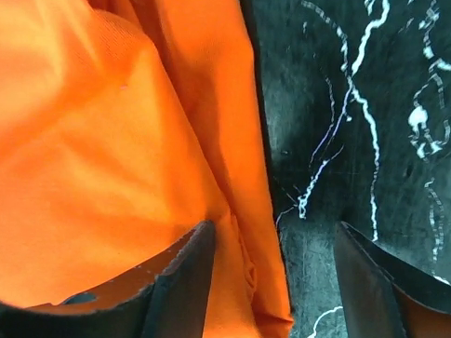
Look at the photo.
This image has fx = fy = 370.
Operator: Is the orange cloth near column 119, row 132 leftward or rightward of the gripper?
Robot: left
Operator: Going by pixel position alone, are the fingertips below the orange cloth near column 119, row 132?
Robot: yes
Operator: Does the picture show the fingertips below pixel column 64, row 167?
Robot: yes
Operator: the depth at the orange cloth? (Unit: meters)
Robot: 0.137
